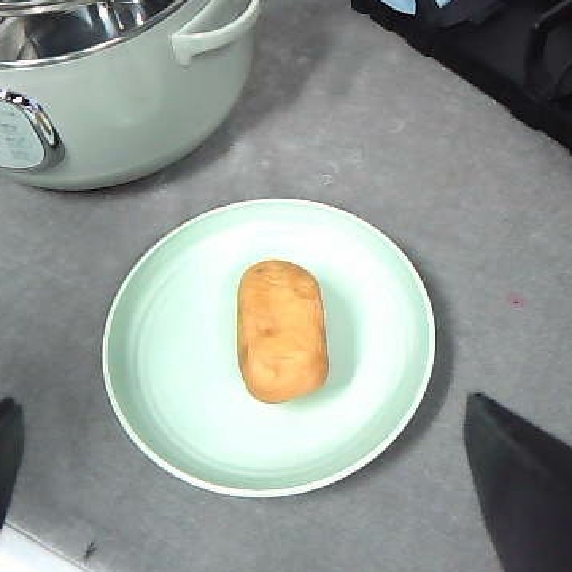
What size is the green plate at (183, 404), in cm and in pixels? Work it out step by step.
Physical size ~ 19.6 cm
Opposite edges: (104, 347), (434, 347)
Size in the image = 434 - 104 = 330 px
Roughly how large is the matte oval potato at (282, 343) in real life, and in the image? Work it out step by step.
Physical size ~ 8.5 cm
Opposite edges: (278, 260), (285, 401)
Size in the image = sqrt((285 - 278)**2 + (401 - 260)**2) = 141 px
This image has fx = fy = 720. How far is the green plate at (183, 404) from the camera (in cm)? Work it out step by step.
Distance = focal length * physical size / size in the image = 720 * 19.6 / 330 = 42.8 cm
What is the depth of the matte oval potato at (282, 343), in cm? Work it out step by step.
Distance = focal length * physical size / size in the image = 720 * 8.5 / 141 = 43.4 cm
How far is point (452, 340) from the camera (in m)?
0.439
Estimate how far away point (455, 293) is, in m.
0.458
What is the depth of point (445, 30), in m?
0.575
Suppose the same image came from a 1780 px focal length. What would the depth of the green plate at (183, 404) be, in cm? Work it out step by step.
Distance = focal length * physical size / size in the image = 1780 * 19.6 / 330 = 105.7 cm
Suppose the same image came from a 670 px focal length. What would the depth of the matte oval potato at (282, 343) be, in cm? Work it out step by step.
Distance = focal length * physical size / size in the image = 670 * 8.5 / 141 = 40.4 cm
